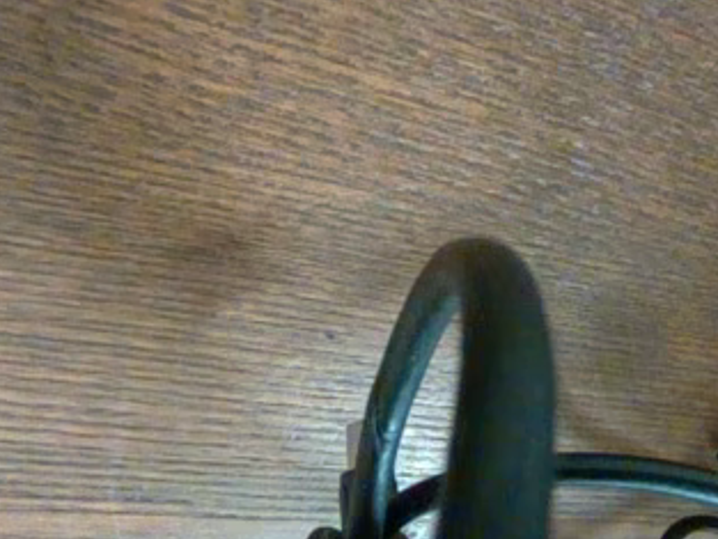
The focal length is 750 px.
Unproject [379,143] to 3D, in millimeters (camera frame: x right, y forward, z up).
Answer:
(3, 123, 20)

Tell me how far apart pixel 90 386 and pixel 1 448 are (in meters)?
0.018

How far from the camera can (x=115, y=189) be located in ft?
0.379

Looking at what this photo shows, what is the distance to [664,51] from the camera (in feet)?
0.426

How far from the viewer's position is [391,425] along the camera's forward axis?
93mm

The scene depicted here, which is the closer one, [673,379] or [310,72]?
[310,72]

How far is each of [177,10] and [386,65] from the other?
0.032m

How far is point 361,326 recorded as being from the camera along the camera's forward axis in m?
0.132

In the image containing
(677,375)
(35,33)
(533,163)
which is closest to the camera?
(35,33)

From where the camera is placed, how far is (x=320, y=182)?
0.123 meters

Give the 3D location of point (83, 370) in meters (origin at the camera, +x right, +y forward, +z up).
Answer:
(-0.045, 0.123, -0.017)

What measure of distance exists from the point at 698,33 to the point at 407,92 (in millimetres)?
54

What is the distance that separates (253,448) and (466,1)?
0.085m

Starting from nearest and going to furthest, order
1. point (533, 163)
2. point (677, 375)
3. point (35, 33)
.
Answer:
point (35, 33)
point (533, 163)
point (677, 375)

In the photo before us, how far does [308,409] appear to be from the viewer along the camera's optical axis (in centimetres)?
13.5

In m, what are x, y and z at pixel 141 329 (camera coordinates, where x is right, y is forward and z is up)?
(-0.036, 0.123, -0.010)

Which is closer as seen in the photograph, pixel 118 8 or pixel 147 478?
pixel 118 8

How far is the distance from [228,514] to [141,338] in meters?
0.039

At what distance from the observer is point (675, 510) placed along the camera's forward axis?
165 mm

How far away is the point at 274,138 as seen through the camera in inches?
4.68

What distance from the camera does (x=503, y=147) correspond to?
0.421 feet

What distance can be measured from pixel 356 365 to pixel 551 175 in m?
0.049

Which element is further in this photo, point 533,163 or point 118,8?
point 533,163
